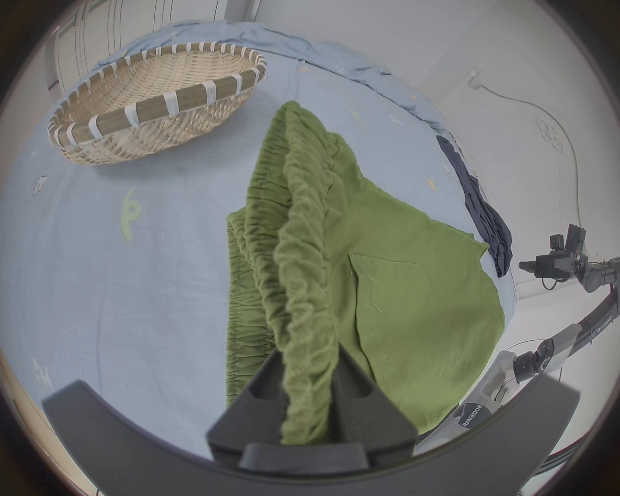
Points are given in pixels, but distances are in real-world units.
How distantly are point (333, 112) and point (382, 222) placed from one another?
247 mm

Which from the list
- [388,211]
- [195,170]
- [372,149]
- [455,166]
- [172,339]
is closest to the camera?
[172,339]

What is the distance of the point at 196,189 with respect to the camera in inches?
5.16

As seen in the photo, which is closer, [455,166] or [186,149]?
[186,149]

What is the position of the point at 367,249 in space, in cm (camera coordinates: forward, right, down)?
(17.2, 6.1, 0.2)

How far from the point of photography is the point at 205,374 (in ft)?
0.300

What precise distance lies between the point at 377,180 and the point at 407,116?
54.2cm

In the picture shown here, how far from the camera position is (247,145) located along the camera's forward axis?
0.542ft

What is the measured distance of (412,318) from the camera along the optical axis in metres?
0.172

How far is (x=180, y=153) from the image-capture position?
5.26 inches

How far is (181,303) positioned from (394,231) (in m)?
0.224

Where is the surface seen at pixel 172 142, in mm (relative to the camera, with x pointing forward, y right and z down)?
(100, -115, -88)

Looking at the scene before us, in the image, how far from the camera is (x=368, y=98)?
38.5 cm

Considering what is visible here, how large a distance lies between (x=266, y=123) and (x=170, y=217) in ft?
0.554

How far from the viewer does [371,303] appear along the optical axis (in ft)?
0.517

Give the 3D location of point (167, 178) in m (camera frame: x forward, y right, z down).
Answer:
(0.123, -0.137, -0.067)

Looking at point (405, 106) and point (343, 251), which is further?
point (405, 106)

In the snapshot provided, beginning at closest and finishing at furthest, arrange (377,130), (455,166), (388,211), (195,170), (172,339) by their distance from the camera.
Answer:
(172,339)
(195,170)
(388,211)
(377,130)
(455,166)

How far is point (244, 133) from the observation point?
0.170 m

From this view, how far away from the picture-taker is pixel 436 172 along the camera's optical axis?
1.186 ft

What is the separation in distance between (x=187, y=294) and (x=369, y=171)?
266 millimetres

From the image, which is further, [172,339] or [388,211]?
[388,211]

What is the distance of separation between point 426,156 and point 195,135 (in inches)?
20.37
